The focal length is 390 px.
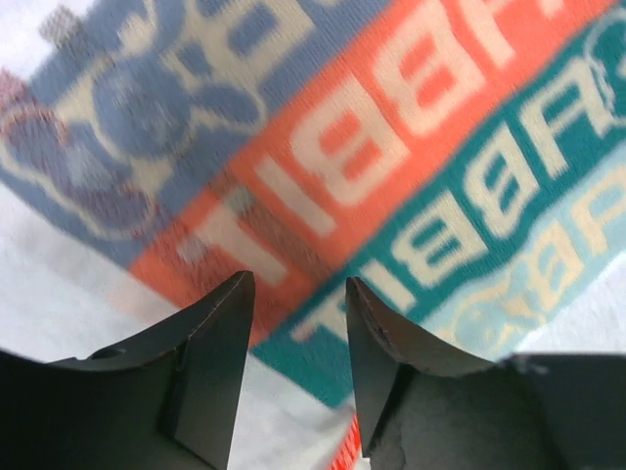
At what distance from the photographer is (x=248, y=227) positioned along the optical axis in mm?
152

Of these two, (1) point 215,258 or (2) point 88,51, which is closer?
(2) point 88,51

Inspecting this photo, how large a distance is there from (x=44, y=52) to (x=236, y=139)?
6.2 cm

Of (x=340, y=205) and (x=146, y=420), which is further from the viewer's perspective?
(x=340, y=205)

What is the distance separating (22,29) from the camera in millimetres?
112

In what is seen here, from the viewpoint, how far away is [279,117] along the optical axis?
0.459ft

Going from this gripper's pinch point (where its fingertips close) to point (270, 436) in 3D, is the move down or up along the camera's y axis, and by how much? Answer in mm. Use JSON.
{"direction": "down", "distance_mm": 83}

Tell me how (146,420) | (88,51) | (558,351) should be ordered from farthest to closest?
(558,351)
(88,51)
(146,420)

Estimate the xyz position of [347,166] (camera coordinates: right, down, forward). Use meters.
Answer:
(0.015, -0.029, 0.154)

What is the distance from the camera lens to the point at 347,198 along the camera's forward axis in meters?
0.158

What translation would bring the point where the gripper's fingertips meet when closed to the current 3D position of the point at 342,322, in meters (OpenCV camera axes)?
(0.020, 0.022, 0.031)

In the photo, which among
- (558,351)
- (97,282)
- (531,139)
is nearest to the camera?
(97,282)

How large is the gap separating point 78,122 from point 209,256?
64 mm

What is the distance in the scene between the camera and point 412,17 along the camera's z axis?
0.455 feet

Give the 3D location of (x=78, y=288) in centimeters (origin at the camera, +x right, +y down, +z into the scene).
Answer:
(-8.7, 1.8, 14.3)

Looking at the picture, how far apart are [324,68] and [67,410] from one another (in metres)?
0.128

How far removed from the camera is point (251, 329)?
6.67 inches

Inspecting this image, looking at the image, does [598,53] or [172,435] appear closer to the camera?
[172,435]

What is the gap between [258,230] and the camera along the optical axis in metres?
0.154

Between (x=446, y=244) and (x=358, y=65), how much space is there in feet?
0.294

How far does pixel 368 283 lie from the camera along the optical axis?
0.176m

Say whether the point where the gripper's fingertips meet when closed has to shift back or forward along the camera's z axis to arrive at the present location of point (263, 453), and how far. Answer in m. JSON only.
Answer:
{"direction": "forward", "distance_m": 0.049}

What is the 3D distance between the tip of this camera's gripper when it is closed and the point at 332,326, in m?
0.041

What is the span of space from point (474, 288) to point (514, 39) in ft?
0.370

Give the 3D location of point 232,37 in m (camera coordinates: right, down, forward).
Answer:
(-0.026, -0.067, 0.127)

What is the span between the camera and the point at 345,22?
0.439 feet

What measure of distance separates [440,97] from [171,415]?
144mm
